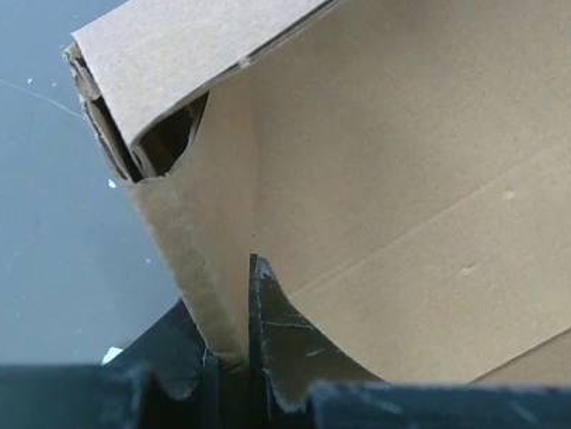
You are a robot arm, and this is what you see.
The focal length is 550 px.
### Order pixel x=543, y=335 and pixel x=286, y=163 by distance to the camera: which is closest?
pixel x=286, y=163

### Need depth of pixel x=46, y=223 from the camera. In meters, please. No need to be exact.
0.29 meters

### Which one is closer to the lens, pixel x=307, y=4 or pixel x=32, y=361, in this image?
pixel x=307, y=4

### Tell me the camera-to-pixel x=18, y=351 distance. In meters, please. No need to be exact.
0.27 meters

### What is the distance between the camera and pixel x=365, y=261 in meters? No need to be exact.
0.18 meters

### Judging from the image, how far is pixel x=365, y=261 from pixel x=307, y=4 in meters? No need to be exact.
0.11 meters

